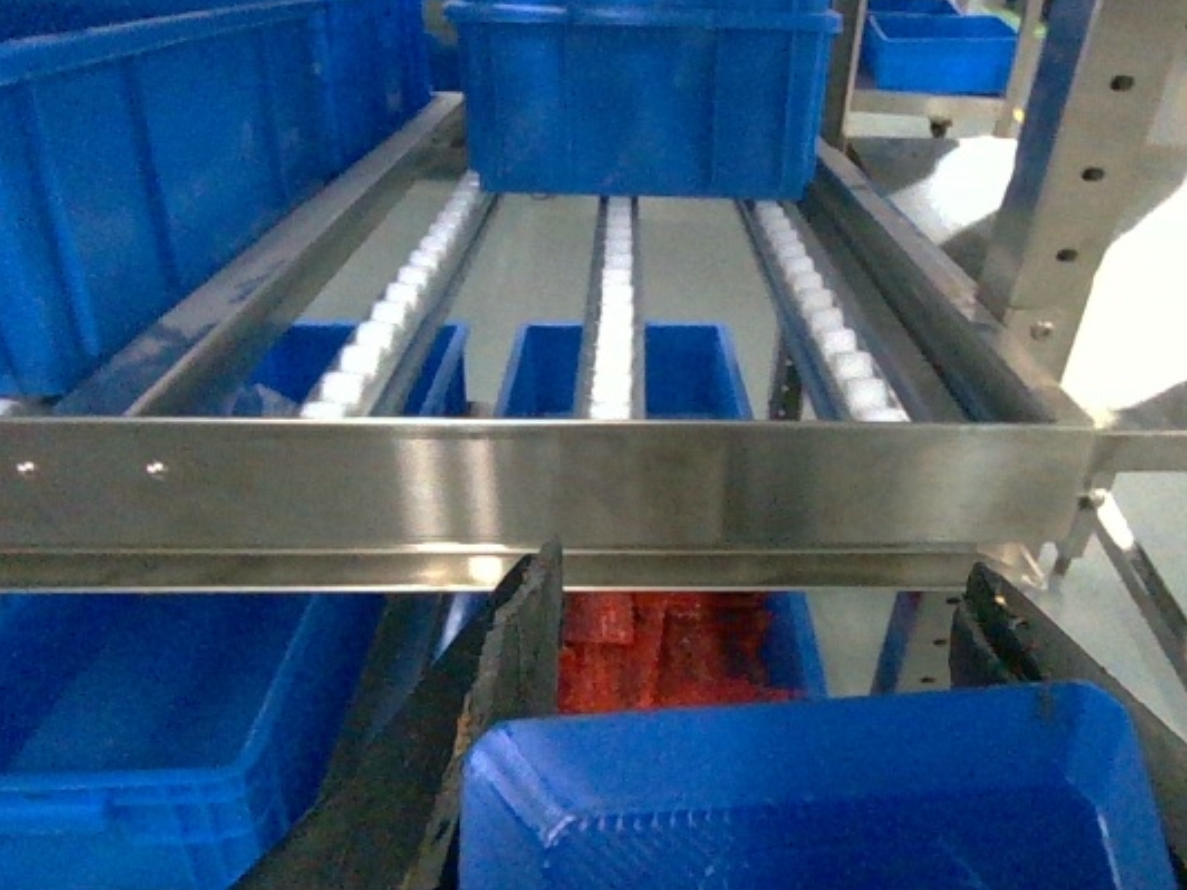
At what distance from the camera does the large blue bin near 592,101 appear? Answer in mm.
815 mm

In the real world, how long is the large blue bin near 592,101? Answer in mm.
318 mm

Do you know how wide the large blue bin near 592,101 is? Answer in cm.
16.0 cm

